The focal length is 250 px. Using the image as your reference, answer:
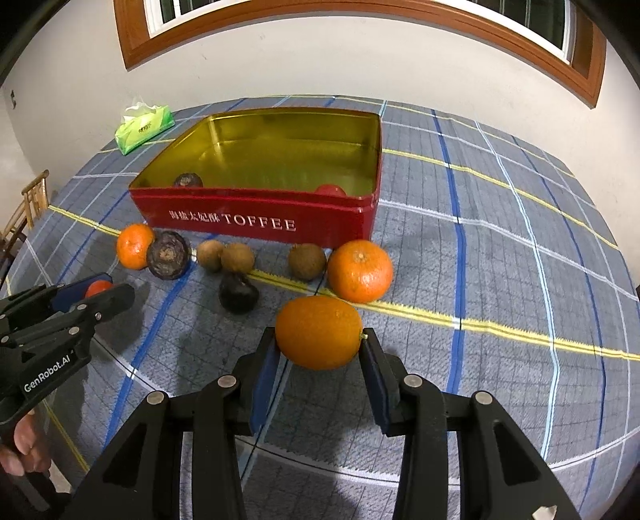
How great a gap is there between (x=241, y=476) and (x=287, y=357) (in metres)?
0.084

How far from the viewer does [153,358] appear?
138 millimetres

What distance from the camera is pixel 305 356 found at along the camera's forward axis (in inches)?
4.01

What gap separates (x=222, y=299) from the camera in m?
0.150

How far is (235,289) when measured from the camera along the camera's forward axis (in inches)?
5.81

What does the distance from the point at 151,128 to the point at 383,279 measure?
546 mm

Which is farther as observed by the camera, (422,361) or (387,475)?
(422,361)

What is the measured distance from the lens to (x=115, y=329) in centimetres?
14.9

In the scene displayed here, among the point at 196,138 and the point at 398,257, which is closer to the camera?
the point at 398,257

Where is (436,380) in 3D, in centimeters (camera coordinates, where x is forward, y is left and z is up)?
(12.8, -7.2, -6.7)

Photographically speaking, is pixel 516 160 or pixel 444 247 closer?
pixel 444 247

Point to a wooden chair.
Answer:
(24, 212)

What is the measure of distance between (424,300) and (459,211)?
11.7 centimetres

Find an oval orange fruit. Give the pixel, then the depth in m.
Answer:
[319,333], 0.101 m

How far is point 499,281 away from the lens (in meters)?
0.166

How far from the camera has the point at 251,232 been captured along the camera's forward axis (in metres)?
0.189

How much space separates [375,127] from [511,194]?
19.8 cm

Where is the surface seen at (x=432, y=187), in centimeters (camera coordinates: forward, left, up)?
(23.4, -12.2, 9.0)

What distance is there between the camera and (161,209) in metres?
0.187
